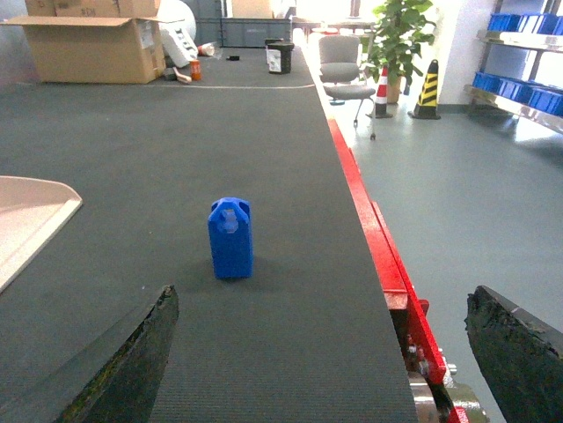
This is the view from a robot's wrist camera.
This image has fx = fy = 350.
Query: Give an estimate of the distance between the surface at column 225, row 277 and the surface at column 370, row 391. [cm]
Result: about 20.2 cm
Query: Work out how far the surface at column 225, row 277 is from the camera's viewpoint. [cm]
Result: about 42.0 cm
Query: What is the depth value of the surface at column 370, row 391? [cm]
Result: about 30.6 cm
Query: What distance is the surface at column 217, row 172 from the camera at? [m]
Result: about 0.707 m
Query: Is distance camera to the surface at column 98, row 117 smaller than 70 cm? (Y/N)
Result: N
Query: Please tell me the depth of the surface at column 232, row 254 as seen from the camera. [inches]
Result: about 15.9 in
